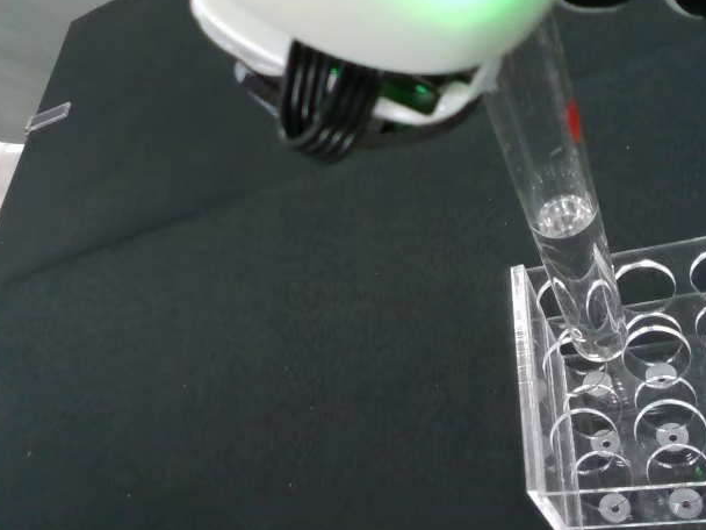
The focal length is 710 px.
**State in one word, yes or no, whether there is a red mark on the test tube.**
Yes

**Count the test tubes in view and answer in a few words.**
One test tube.

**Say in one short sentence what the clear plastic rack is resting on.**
The rack is on a black surface.

**How long would a straight line from the spot at (498, 381) to the spot at (210, 164) be? Give it in mm.**
272 mm

**What's the length of the vector from the rack @ (636, 451) to the spot at (96, 190)? Give it in mm.**
425 mm

**Is it the spot at (151, 358) or the rack @ (636, 451) that's closer to the camera?**
the rack @ (636, 451)

